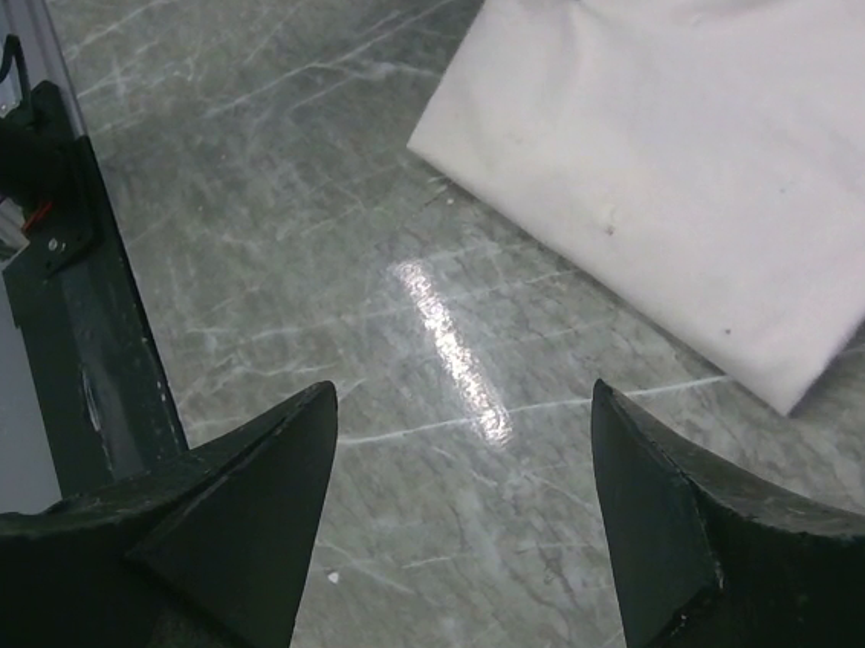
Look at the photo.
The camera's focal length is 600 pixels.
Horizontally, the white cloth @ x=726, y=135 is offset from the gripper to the right.
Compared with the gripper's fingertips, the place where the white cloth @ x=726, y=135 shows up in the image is higher.
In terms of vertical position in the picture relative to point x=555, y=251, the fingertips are further down.
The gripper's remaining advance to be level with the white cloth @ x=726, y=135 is 19.0 cm.
